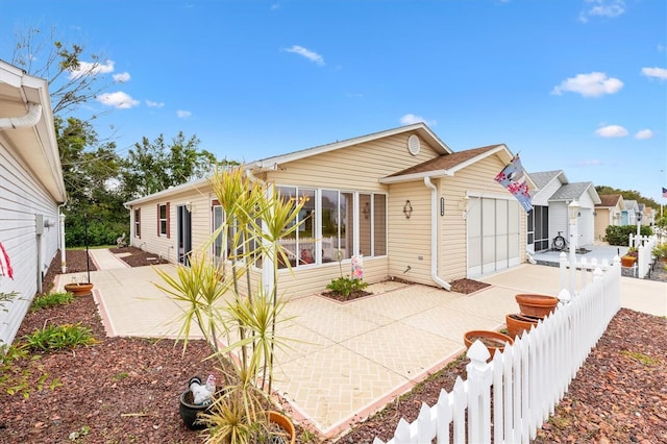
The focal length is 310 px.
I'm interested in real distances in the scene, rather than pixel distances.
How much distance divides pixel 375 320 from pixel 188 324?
13.6ft

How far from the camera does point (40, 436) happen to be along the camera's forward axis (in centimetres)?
258

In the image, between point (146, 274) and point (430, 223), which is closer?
point (430, 223)

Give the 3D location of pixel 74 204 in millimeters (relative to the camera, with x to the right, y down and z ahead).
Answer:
(-20752, -1378, 24656)

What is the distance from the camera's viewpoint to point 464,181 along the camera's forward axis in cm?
882

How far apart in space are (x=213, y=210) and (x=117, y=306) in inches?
137

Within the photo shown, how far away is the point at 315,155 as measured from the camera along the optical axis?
7.34 metres

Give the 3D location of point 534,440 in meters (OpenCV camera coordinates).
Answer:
(1.62, 1.76, 2.49)

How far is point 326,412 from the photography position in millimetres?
2992

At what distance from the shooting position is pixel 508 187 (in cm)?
716

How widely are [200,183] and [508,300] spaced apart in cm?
834

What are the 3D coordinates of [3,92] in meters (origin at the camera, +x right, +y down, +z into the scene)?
(-3.04, -1.20, 2.84)

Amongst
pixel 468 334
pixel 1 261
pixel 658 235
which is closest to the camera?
pixel 1 261

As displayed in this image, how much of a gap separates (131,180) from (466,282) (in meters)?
29.4

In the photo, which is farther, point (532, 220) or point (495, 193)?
point (532, 220)

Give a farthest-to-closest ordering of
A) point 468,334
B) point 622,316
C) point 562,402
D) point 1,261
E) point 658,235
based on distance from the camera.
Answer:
point 658,235 → point 622,316 → point 468,334 → point 562,402 → point 1,261

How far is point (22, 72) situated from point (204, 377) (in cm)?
348

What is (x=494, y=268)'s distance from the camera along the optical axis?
10.1 m

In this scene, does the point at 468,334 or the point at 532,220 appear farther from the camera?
the point at 532,220

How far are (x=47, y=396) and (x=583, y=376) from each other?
583 centimetres

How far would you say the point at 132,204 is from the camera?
1870 centimetres

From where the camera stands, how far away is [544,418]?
2719 millimetres

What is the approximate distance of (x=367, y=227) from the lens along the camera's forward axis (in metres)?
8.68
